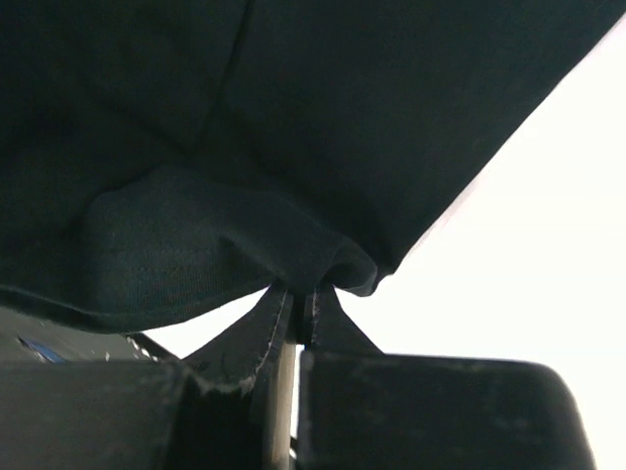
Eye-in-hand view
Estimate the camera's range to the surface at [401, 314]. Close to 20.9 cm.
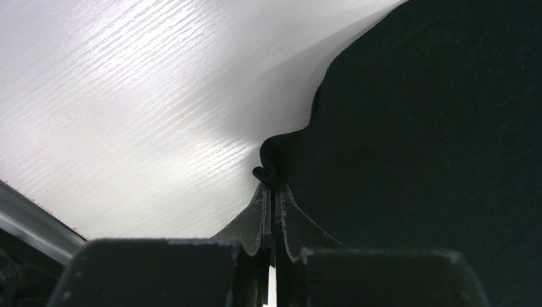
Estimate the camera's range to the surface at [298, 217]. Close to 9.6 cm.
